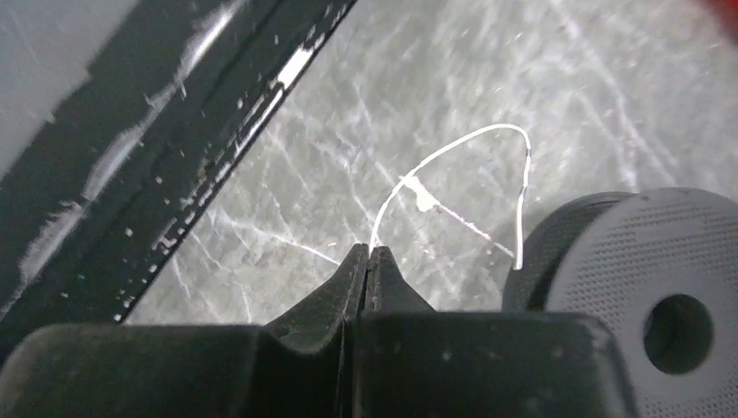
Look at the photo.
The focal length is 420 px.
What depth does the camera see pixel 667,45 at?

The depth is 13.5 in.

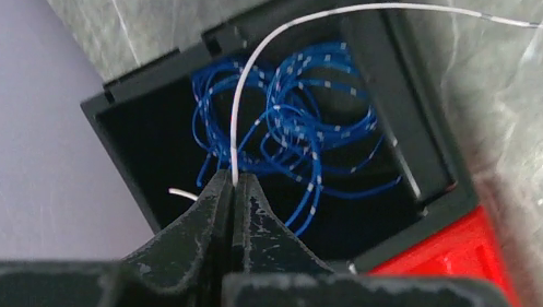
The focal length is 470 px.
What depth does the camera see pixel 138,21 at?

The depth is 12.9 in.

